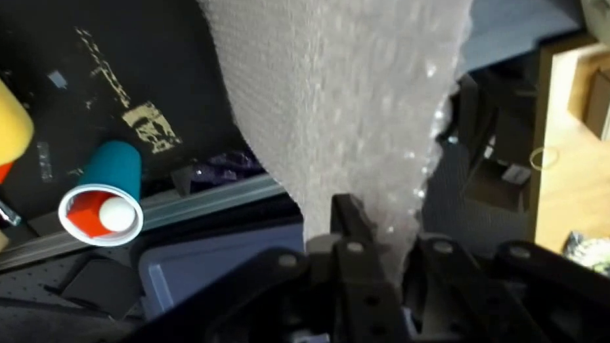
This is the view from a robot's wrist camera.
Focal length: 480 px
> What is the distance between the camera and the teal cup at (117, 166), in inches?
I'd estimate 23.7 inches.
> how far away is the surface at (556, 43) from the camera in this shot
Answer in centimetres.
65.7 centimetres, roughly.
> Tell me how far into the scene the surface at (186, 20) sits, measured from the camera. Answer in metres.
About 0.565 metres.
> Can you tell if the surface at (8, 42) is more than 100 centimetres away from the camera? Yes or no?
No
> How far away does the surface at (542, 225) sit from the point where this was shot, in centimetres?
It's 85.2 centimetres away.
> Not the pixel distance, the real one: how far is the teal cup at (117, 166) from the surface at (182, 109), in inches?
Around 4.5 inches.
